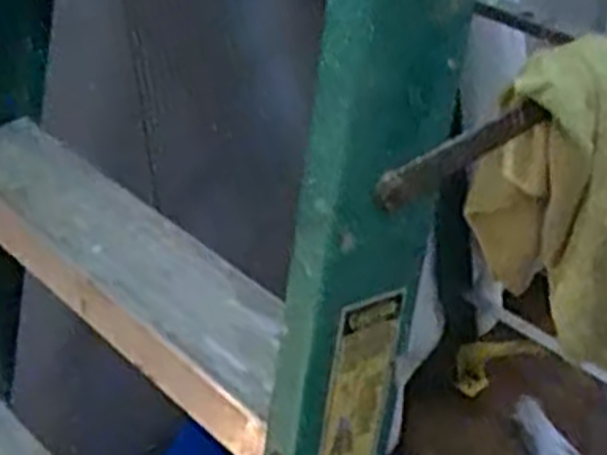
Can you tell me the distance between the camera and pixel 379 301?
52.1cm

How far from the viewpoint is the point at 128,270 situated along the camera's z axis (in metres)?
0.678

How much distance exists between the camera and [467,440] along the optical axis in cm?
174.0

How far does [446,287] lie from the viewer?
1.518 m

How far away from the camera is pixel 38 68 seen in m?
0.798

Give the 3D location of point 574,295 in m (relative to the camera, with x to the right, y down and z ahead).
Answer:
(0.179, 0.045, 0.633)

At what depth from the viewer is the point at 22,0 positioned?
767mm

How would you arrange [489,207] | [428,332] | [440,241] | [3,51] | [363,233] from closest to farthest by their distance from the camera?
[363,233]
[489,207]
[3,51]
[440,241]
[428,332]

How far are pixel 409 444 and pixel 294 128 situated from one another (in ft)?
2.824

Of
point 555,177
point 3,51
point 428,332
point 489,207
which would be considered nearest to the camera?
point 555,177

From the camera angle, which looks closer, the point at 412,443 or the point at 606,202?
the point at 606,202

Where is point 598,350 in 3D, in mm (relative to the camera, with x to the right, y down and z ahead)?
(210, 88, 684)

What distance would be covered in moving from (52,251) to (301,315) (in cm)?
26.3

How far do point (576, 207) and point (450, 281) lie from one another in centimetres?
92.8

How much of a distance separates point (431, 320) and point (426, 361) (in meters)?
0.105

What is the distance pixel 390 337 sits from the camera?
0.539m

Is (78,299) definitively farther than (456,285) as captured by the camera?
No

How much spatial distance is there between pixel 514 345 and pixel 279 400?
3.697 feet

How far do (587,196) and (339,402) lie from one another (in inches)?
7.80

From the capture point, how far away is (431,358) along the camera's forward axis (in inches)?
64.47

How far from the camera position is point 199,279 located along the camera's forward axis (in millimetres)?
668

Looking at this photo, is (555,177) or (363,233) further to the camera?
(555,177)

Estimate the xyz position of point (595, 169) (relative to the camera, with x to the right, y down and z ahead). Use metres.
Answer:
(0.174, -0.035, 0.572)
